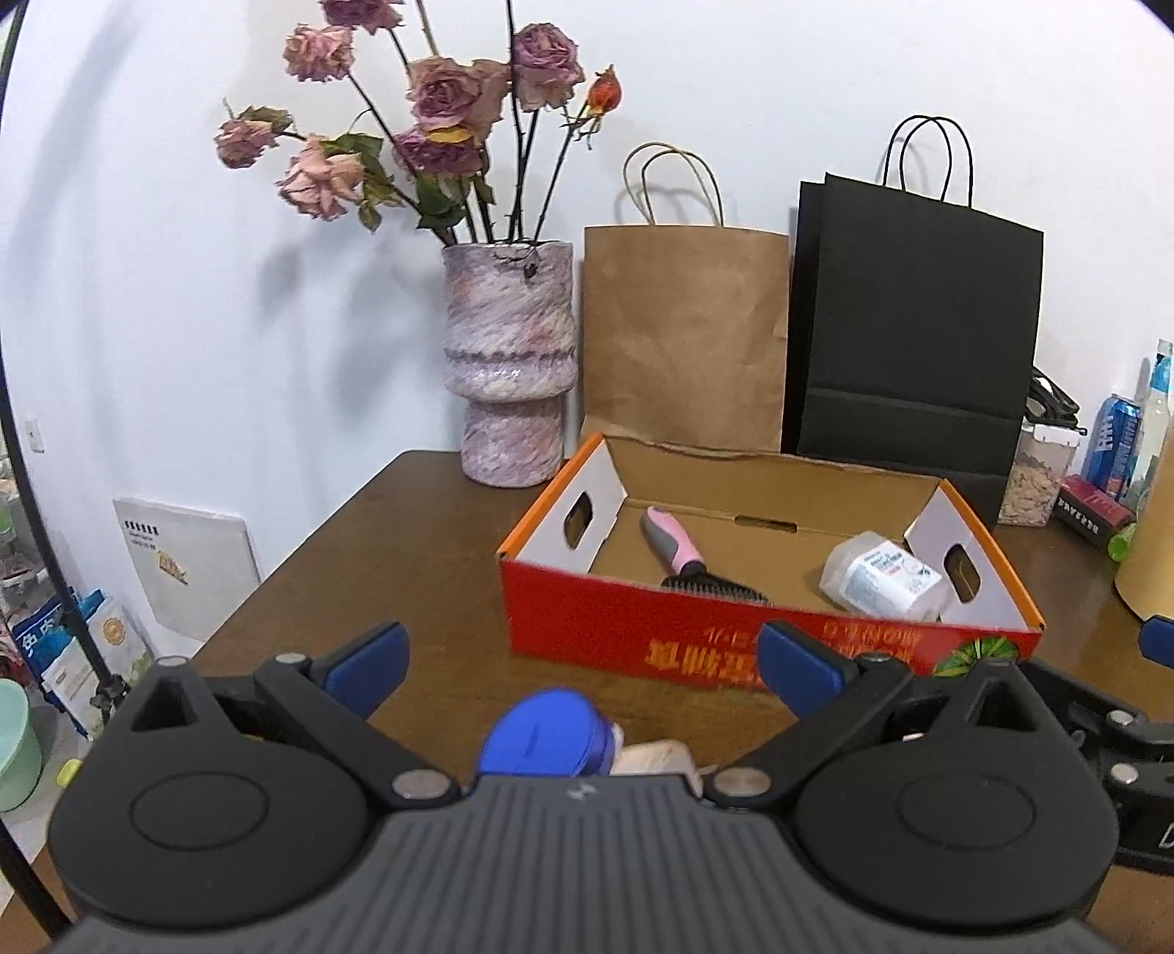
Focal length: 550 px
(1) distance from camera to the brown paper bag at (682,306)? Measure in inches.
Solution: 19.2 in
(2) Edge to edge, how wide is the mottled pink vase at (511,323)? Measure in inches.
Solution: 4.8 in
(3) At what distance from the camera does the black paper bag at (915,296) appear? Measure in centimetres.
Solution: 40.3 cm
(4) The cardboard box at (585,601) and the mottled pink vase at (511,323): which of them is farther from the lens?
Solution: The mottled pink vase
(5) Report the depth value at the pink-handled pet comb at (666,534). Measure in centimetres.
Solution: 41.4 cm
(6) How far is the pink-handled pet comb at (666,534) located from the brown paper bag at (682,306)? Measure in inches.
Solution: 8.7 in
